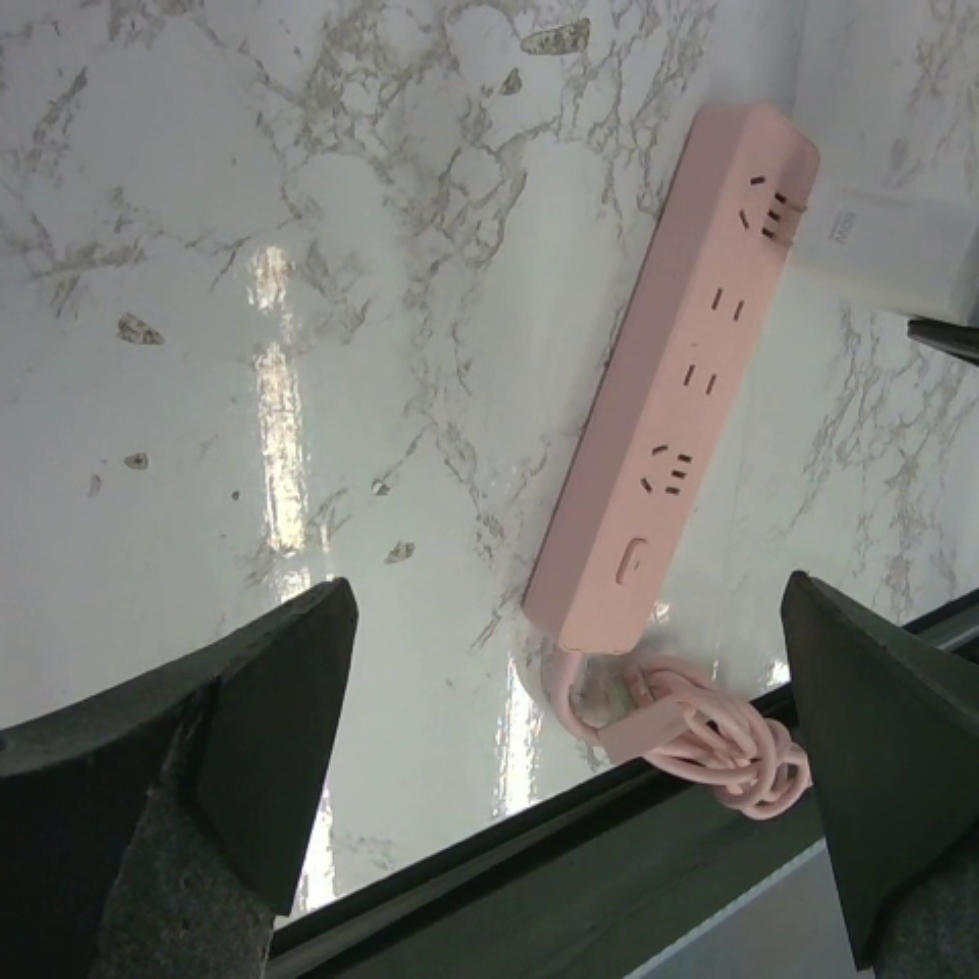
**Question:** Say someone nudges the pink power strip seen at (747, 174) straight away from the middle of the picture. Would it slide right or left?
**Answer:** Right

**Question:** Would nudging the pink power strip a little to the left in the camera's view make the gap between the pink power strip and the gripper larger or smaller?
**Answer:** Smaller

